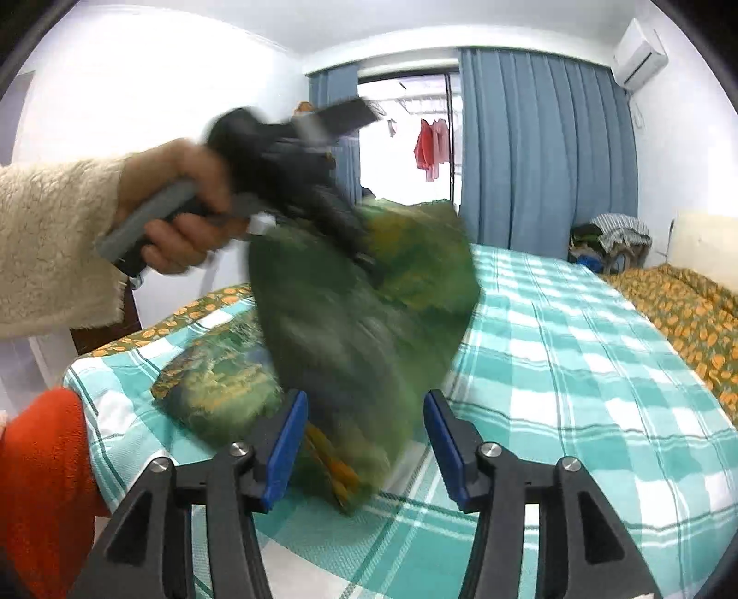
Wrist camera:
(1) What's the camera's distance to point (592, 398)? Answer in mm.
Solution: Around 330 millimetres
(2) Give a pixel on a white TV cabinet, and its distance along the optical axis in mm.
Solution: I can't tell, because I don't see any white TV cabinet.
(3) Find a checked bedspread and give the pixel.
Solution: (576, 368)
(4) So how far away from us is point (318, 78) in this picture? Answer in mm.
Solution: Around 2215 millimetres
